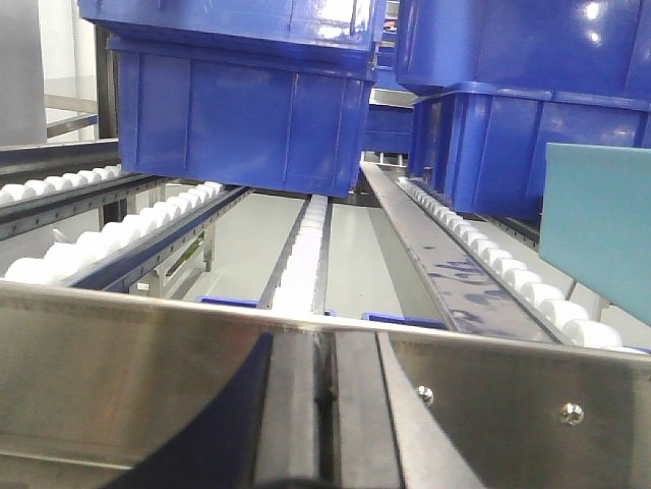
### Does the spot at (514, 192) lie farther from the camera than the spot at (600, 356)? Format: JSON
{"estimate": true}

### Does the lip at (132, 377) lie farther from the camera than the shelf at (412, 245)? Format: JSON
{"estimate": false}

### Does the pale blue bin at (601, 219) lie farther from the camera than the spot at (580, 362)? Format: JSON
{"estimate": true}

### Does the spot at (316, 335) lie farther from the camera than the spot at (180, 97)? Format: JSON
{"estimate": false}

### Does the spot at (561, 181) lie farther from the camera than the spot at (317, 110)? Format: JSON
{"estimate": false}

